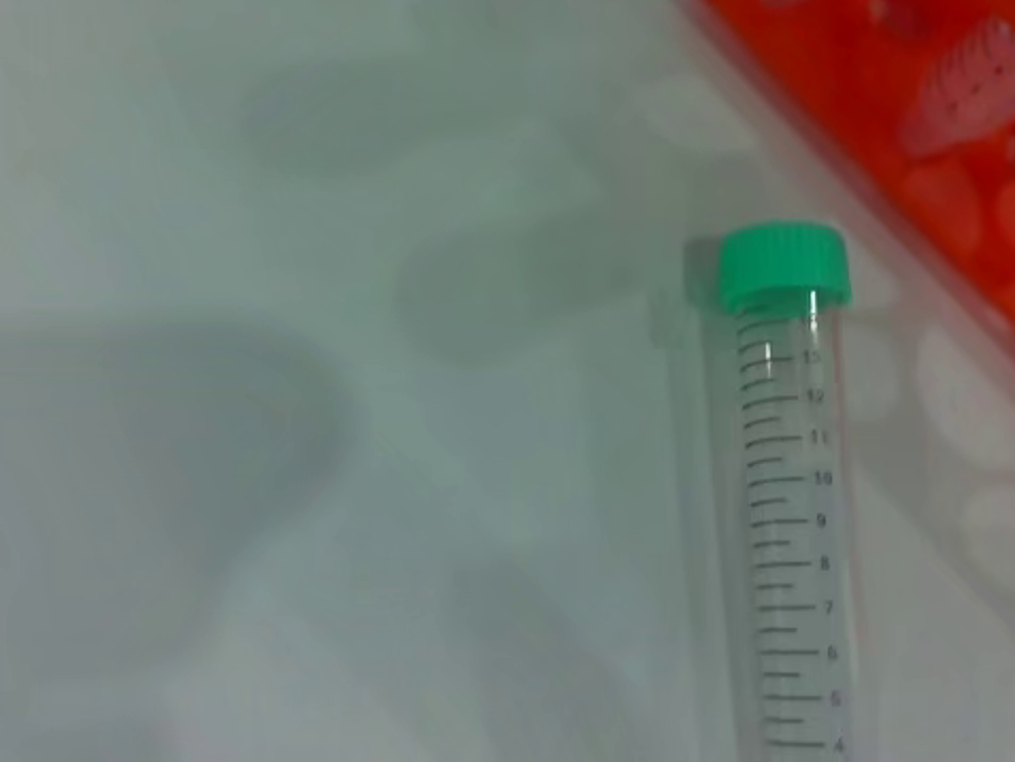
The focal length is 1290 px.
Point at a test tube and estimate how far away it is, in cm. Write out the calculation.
Position in the image: (773, 362)
Edges: (718, 496), (846, 491)
Apparent size = sqrt((846 - 718)^2 + (496 - 491)^2) = 128 px
Actual size: about 2.0 cm
Distance from the camera = focal length * actual size / apparent size = 1290 * 2.0 / 128 = 20.2 cm
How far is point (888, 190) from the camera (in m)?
0.230
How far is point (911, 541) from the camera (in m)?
0.215
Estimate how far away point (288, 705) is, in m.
0.181
